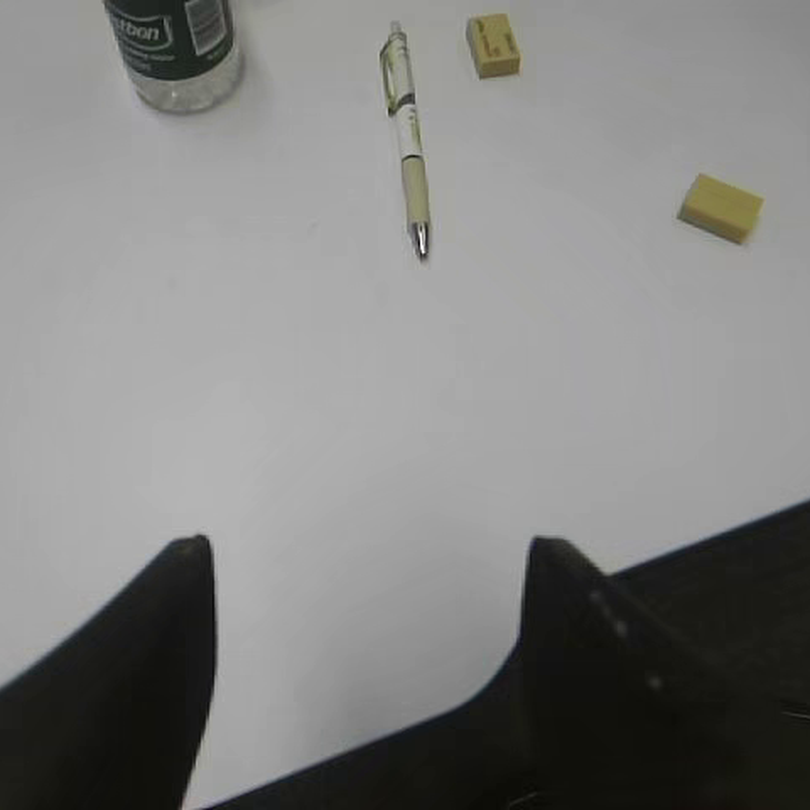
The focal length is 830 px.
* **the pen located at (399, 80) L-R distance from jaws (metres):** right 0.022
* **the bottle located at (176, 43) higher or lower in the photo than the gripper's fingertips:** higher
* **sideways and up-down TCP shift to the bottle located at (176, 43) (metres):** left 0.084; up 0.077
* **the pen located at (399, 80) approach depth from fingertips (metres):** 0.352
